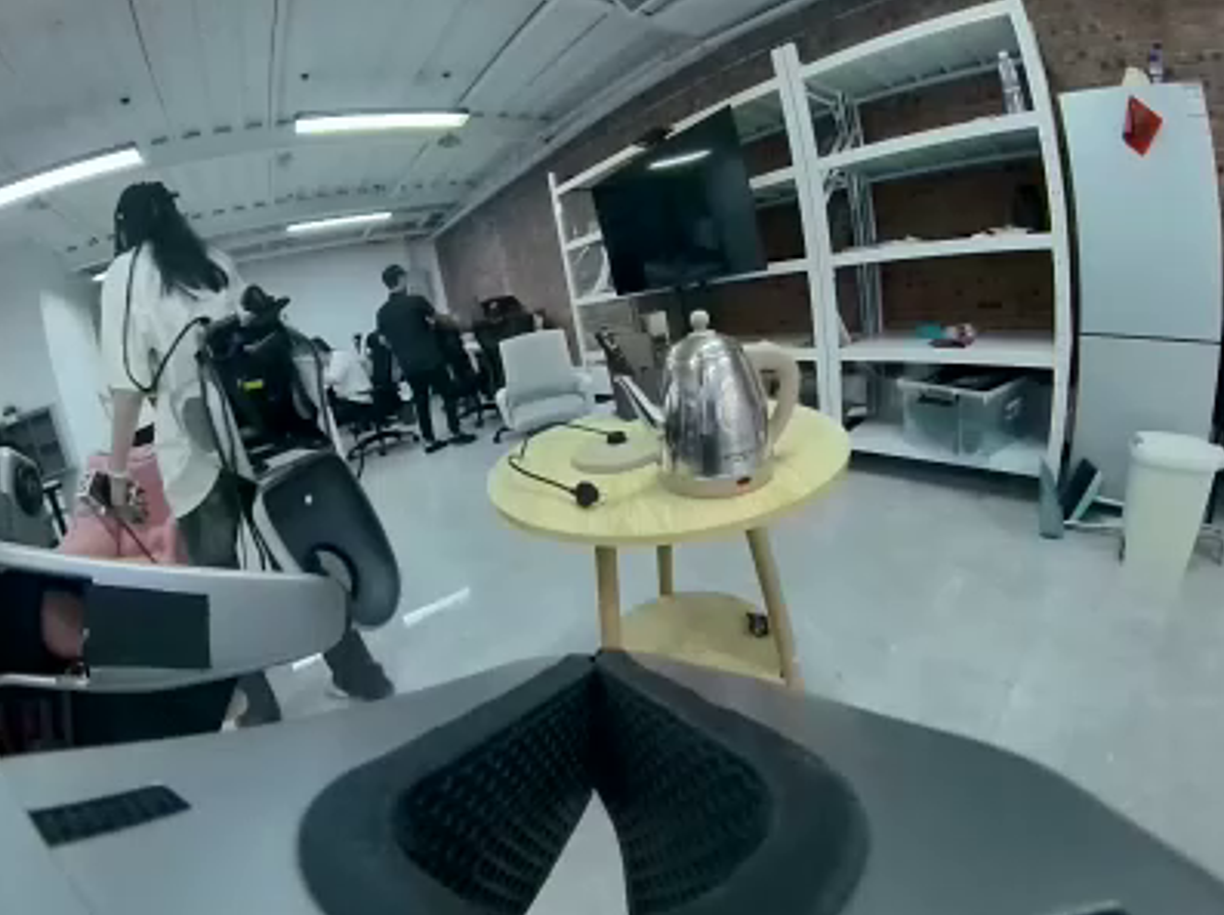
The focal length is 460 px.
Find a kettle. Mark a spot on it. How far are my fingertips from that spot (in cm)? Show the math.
Where the fingertips would meet: at (574, 640), depth ≈ 10.7 cm
Kettle: at (719, 429), depth ≈ 54.1 cm
Forward = object depth - fingertip depth = 54.1 - 10.7 = 43.4 cm
Right of the fingertips ≈ 14.5 cm
Down from the fingertips ≈ -4.4 cm
Straight-line distance = √(forward² + right² + down²) = √(43.4² + 14.5² + (-4.4)²) = 46.0 cm
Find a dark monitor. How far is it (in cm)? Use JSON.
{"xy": [679, 220], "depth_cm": 216.1}
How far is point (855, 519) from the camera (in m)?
1.710
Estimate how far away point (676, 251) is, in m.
2.261
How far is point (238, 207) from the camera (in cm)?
405.7
